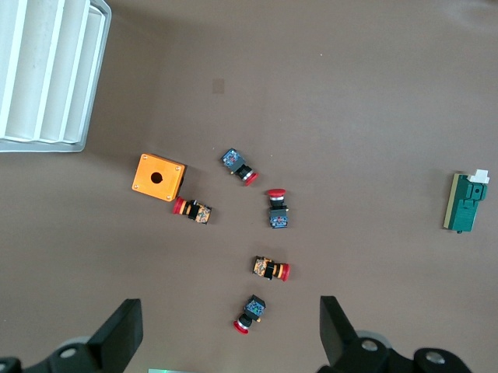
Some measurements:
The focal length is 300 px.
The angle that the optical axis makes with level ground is 83 degrees.
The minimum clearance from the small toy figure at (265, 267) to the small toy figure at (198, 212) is 5.1 inches.
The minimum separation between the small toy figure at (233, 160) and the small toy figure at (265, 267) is 6.2 inches.
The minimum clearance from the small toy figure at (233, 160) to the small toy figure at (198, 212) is 3.2 inches.
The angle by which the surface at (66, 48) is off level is 80 degrees.
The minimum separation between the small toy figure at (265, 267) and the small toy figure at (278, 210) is 2.8 inches.
